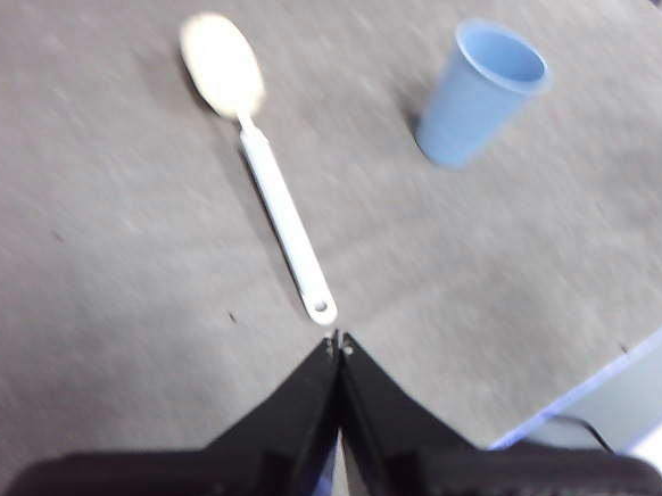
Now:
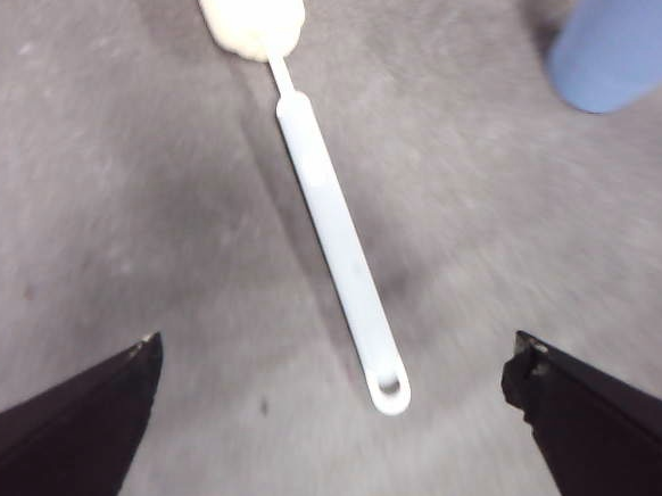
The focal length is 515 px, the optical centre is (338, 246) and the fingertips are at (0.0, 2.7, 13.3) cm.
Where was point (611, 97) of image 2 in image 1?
[458, 153]
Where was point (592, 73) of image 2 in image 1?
[443, 138]
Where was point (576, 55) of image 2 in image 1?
[432, 127]
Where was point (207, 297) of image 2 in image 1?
[189, 248]
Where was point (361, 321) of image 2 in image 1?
[301, 267]
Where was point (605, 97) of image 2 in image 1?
[455, 153]
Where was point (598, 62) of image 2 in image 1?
[446, 130]
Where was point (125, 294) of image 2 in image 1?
[131, 243]
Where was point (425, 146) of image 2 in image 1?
[340, 175]
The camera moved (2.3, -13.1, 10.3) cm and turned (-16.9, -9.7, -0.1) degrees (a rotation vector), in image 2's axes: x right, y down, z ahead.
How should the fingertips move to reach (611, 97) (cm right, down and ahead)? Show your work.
In image 1: (458, 153)
Lens distortion: small
With the camera's turn undone = (458, 153) rotated by (16.9, 9.7, 0.1) degrees = (575, -30)
Shift in y = -30 − 97 = -127 px
Pixels from centre = -30 − 246 = -276 px
Depth = (focal length × move down − pixels from centre × move ahead) ÷ shift = (515 × (-13.1) − (-276) × 10.3) ÷ (-127) = (-6746.5 − (-2842.8)) ÷ (-127) = -3903.7 ÷ (-127) = 30.7 cm
Right of the camera = (x − centre x) × depth ÷ focal length = (611 − 338) × 30.7 ÷ 515 = 16.3 cm
Down from the camera = (y − centre y) × depth ÷ focal length = (97 − 246) × 30.7 ÷ 515 = -8.9 cm
Offset = (right, down, depth) − fingertips = (16.3, -8.9, 30.7) − (0.0, 2.7, 13.3) = (16.3, -11.6, 17.4) cm
If I closed now, would that point be between the fingertips? no
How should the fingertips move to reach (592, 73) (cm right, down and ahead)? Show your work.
In image 1: (443, 138)
Lens distortion: small
With the camera's turn undone = (443, 138) rotated by (16.9, 9.7, 0.1) degrees = (558, -48)
Shift in y = -48 − 73 = -121 px
Pixels from centre = -48 − 246 = -294 px
Depth = (focal length × move down − pixels from centre × move ahead) ÷ shift = (515 × (-13.1) − (-294) × 10.3) ÷ (-121) = (-6746.5 − (-3028.2)) ÷ (-121) = -3718.3 ÷ (-121) = 30.7 cm
Right of the camera ≈ 15.0 cm
Down from the camera ≈ -10.2 cm
Offset = (right, down, depth) − fingertips = (15.0, -10.2, 30.7) − (0.0, 2.7, 13.3) = (15.0, -12.9, 17.4) cm
If I closed now, would that point be between the fingertips? no
